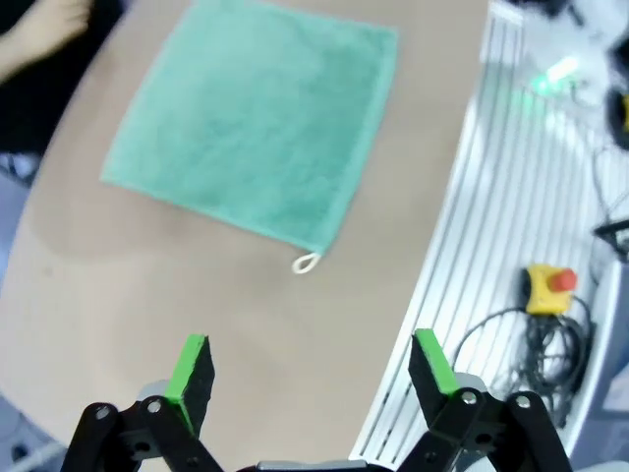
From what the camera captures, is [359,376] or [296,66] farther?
[296,66]

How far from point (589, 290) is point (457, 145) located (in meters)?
0.425

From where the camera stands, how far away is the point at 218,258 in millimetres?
423

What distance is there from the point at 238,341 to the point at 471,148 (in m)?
0.494

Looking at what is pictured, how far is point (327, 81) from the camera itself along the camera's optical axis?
17.63 inches

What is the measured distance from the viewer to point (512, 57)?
0.599m

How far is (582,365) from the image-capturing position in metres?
0.499

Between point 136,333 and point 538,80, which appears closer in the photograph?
point 136,333

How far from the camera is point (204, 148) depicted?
0.439m

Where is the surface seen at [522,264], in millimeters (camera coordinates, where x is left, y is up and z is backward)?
(-365, -38, -550)

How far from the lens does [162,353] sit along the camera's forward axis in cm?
41.1

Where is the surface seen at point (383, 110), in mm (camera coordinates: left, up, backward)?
(-93, 173, -442)

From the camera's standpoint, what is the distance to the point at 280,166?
435 mm

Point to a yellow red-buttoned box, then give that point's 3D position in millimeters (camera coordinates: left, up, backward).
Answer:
[550,287], at (-378, -72, -478)

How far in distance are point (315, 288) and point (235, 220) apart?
127 mm

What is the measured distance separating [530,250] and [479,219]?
11.6 cm

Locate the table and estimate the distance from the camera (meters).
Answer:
(198,285), 0.420 meters

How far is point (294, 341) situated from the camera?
410 millimetres

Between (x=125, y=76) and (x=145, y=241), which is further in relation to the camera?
(x=125, y=76)

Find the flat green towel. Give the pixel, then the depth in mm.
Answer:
[257, 118], 443 mm
